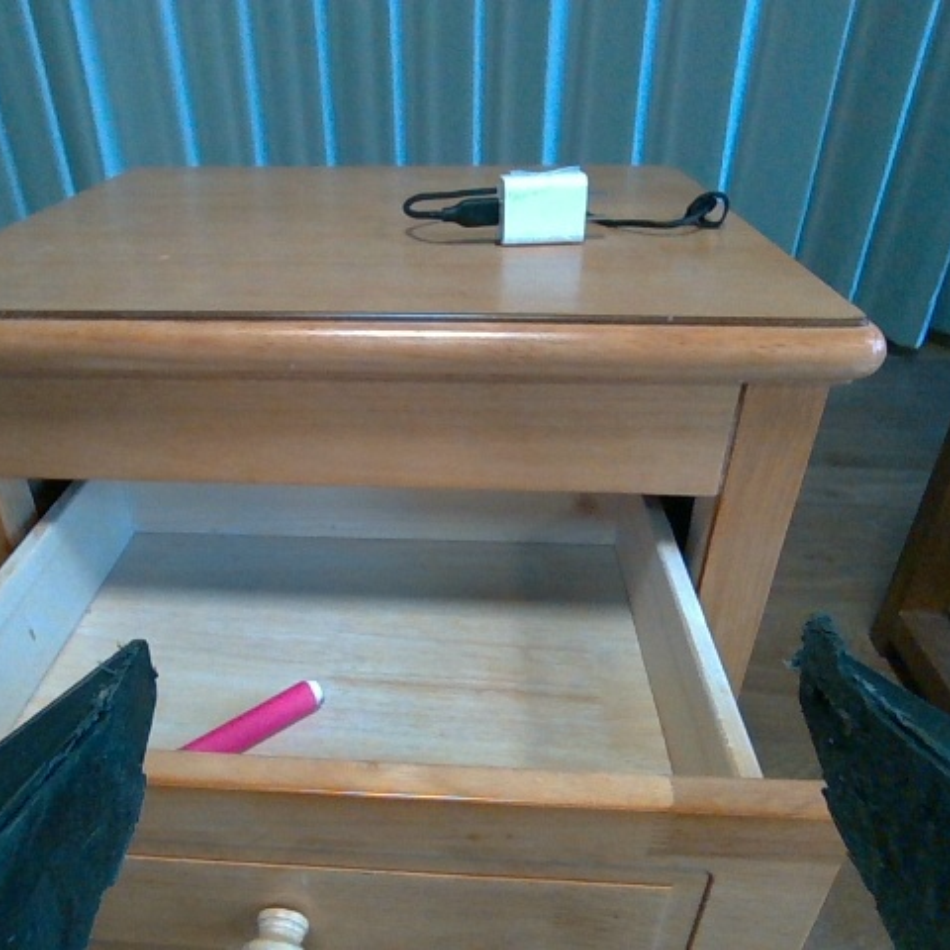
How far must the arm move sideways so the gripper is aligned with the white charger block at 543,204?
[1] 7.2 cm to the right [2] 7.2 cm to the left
1
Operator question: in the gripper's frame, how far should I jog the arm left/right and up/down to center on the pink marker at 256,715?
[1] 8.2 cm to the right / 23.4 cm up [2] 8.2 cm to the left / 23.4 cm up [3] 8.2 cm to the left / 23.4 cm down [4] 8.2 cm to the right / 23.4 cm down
3
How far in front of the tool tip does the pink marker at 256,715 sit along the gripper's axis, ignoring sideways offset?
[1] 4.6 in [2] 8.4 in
2
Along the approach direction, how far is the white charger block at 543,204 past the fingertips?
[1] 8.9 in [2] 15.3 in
2
